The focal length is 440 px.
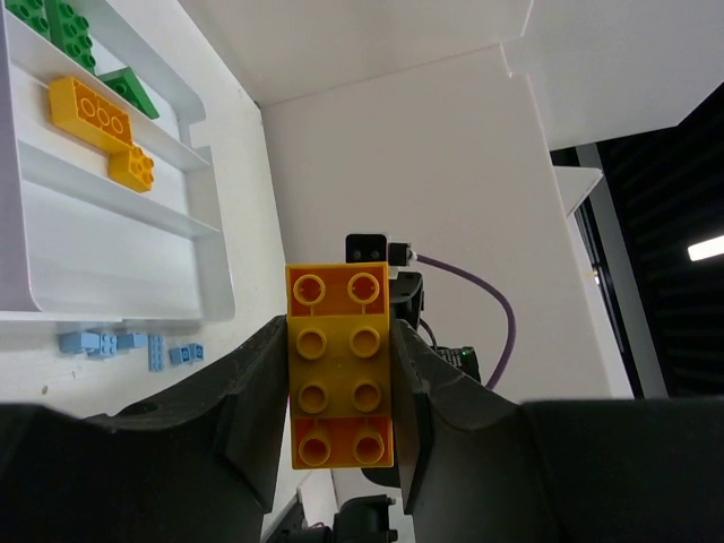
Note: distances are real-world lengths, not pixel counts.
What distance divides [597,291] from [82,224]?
7.491 ft

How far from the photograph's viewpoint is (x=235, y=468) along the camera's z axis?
7.8 centimetres

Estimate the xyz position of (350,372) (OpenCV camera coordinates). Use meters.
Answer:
(-0.004, 0.029, 0.134)

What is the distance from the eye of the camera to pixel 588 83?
1092mm

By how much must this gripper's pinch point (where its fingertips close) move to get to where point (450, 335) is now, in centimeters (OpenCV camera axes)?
(16.9, 9.2, 68.2)

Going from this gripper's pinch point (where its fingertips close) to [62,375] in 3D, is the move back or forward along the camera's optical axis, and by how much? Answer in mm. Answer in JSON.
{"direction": "forward", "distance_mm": 134}

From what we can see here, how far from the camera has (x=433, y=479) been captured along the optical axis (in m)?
0.064

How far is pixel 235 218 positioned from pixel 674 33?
102.7 centimetres

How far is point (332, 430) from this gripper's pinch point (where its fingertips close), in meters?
0.034

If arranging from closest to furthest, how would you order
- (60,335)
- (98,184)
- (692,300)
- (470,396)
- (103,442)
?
(103,442) < (470,396) < (60,335) < (98,184) < (692,300)

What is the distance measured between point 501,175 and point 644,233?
3258mm

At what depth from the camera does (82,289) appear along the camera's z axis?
31.1 cm

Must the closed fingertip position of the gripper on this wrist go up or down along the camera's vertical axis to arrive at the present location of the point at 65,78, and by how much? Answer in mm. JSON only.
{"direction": "up", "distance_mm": 157}

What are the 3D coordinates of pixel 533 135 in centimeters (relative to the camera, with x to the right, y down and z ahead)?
(32.9, -27.7, 85.4)

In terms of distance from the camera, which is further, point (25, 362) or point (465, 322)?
point (465, 322)

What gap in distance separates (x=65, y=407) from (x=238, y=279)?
333 millimetres

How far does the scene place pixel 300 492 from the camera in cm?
65.4

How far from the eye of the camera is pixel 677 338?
329.8 centimetres

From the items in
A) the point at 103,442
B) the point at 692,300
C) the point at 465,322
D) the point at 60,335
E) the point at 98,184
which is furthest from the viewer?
the point at 692,300

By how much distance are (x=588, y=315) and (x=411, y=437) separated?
82.2cm

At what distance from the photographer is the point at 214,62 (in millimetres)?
687

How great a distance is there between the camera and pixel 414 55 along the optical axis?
86.5 centimetres

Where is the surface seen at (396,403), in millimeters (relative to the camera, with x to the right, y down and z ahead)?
(9, 35, 122)

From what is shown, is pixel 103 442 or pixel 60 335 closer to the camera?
pixel 103 442

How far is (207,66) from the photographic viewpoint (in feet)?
2.154

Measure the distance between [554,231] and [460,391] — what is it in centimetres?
82.8

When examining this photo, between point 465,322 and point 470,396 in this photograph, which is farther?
point 465,322
